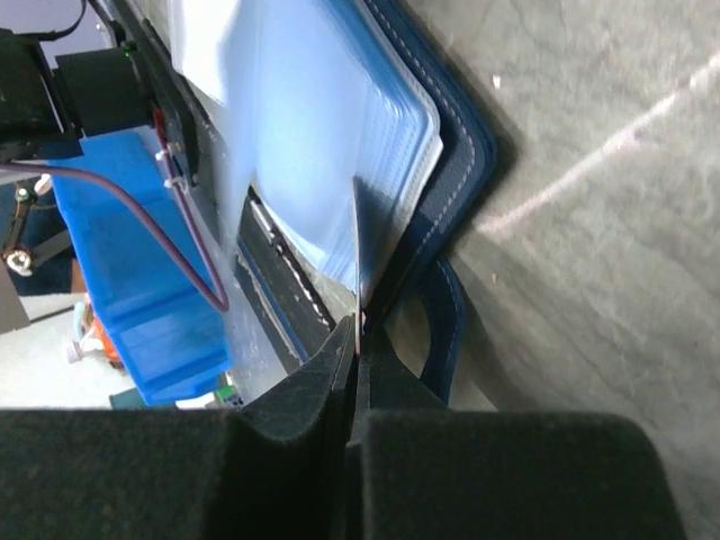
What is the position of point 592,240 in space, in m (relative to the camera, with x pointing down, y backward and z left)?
(-0.005, -0.086, -0.042)

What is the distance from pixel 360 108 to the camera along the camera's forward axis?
4.86 inches

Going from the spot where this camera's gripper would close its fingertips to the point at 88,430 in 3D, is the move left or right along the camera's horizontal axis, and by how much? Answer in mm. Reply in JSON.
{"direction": "left", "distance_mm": 19}

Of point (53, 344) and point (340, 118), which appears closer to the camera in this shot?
point (340, 118)

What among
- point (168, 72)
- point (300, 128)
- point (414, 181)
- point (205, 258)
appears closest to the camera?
point (414, 181)

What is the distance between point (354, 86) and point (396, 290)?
0.06 m

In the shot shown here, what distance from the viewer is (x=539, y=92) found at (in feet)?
0.28

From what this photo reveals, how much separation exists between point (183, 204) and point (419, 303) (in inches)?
15.82

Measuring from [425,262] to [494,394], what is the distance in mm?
41

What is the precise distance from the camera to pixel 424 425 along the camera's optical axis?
0.106 feet

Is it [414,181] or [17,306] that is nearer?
[414,181]

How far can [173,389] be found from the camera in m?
0.63

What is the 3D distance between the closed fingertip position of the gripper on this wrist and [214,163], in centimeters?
22.6

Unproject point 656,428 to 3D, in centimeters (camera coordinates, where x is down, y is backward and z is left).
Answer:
(2.9, -8.7, -5.5)

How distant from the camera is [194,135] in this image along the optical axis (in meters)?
0.36

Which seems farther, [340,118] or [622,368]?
[340,118]

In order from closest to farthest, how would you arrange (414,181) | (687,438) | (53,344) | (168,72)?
(687,438)
(414,181)
(168,72)
(53,344)

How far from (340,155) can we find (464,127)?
0.05 m

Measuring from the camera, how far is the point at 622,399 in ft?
0.30

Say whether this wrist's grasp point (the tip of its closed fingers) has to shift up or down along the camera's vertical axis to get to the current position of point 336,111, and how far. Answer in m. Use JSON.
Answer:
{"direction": "up", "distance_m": 0.061}

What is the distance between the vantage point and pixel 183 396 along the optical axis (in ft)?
2.12

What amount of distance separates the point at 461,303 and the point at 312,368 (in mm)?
47

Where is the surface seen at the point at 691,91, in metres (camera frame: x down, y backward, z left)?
(-0.024, -0.064, -0.045)

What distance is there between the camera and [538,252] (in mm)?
99

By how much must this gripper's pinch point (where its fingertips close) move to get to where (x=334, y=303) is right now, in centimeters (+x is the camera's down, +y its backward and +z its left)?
(-0.3, -7.2, 1.2)

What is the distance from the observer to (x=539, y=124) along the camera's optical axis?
88mm

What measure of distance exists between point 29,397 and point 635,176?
328.4 centimetres
